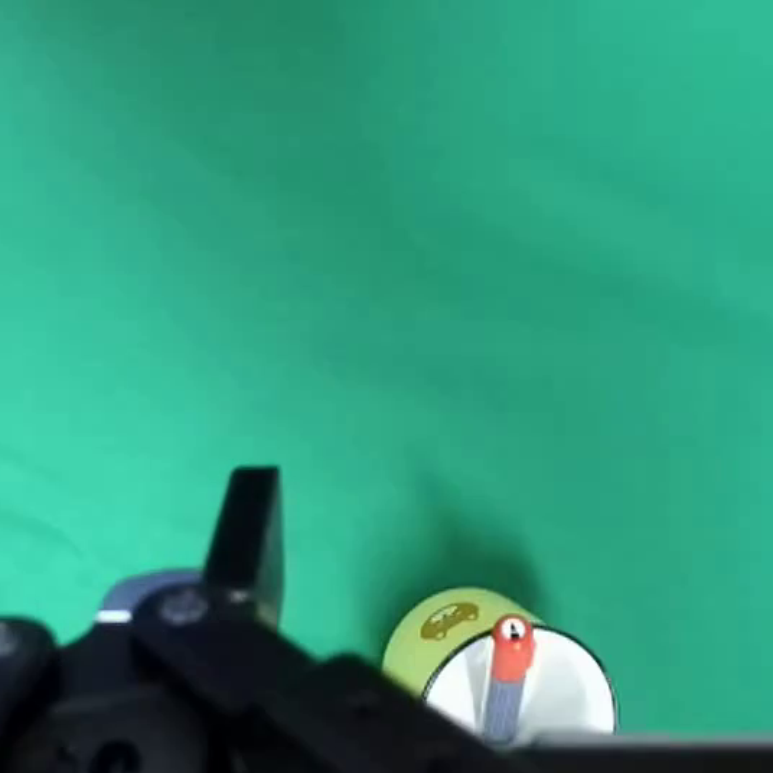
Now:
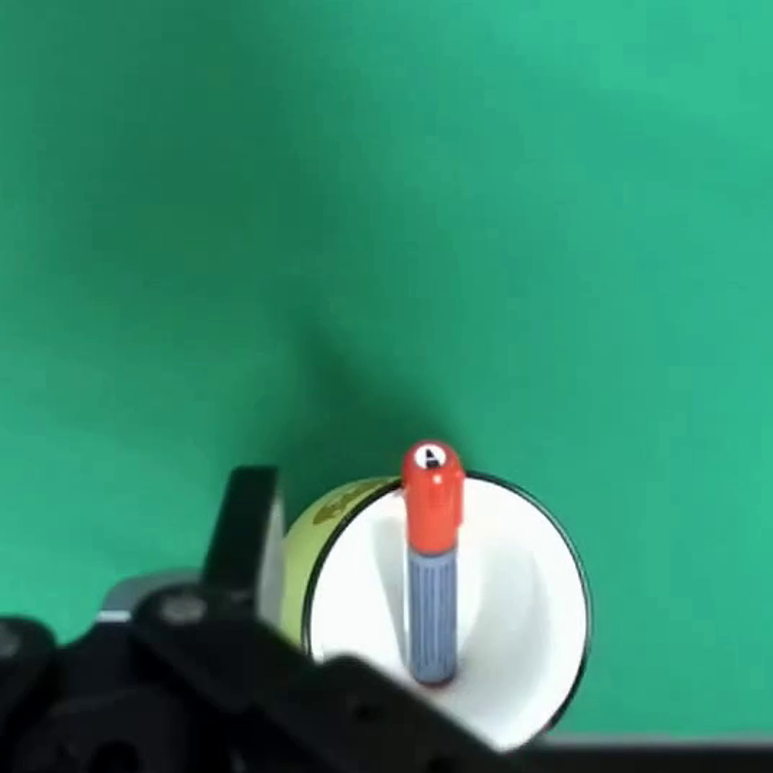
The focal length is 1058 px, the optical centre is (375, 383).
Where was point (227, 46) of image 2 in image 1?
[376, 254]
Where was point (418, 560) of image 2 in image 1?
[497, 684]
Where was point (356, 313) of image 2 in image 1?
[461, 461]
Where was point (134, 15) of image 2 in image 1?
[308, 230]
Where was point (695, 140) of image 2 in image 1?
[744, 321]
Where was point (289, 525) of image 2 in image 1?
[400, 620]
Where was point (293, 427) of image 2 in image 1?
[408, 547]
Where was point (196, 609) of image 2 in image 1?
on the gripper
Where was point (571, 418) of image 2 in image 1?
[621, 543]
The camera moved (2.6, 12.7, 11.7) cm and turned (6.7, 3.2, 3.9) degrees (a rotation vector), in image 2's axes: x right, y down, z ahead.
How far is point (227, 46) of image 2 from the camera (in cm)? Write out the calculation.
In image 1: (376, 254)
Lens distortion: small
Corrected for the turn = (376, 254) rotated by (-6.7, -3.2, -3.9) degrees = (313, 380)
Disparity in y = 380 - 46 = 334 px
Pixels from centre = 380 - 383 = -3 px
Depth = (focal length * move down - pixels from centre * move ahead) / disparity = (1058 * 12.7 - (-3) * 11.7) / 334 = (13436.6 - (-35.1)) / 334 = 13471.7 / 334 = 40.3 cm
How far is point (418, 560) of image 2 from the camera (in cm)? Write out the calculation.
In image 1: (497, 684)
Lens distortion: small
Corrected for the turn = (497, 684) rotated by (-6.7, -3.2, -3.9) degrees = (466, 813)
Disparity in y = 813 - 560 = 253 px
Pixels from centre = 813 - 383 = 430 px
Depth = (focal length * move down - pixels from centre * move ahead) / disparity = (1058 * 12.7 - 430 * 11.7) / 253 = (13436.6 - 5031) / 253 = 8405.6 / 253 = 33.2 cm
